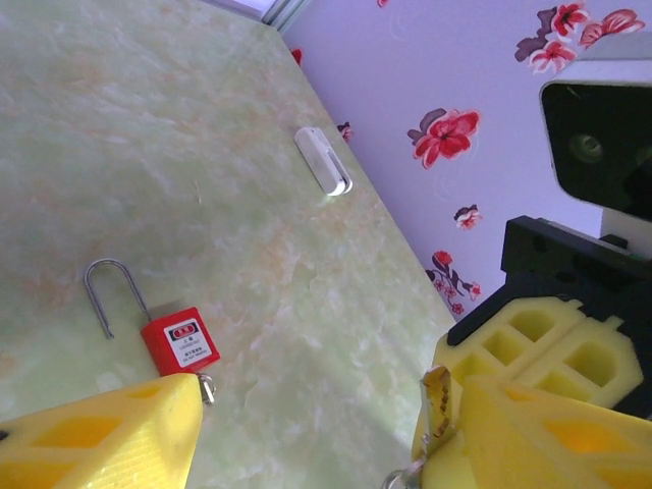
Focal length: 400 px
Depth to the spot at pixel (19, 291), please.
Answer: The camera is 24.6cm from the spot at pixel (19, 291).
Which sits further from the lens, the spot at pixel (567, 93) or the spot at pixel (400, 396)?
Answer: The spot at pixel (400, 396) is more distant.
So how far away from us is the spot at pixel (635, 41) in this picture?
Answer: The depth is 9.9cm.
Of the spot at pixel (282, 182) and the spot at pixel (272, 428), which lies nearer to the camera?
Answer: The spot at pixel (272, 428) is closer to the camera.
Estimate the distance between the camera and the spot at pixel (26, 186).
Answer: 27.9cm or so.
